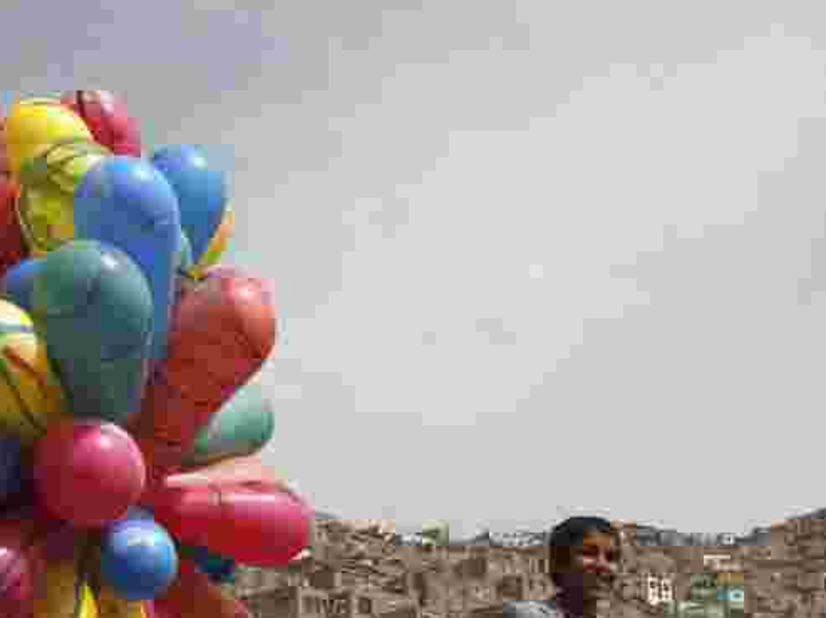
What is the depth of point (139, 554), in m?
4.453
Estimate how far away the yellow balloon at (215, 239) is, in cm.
552.1
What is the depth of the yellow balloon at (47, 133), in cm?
496.5
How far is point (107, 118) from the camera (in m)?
5.301
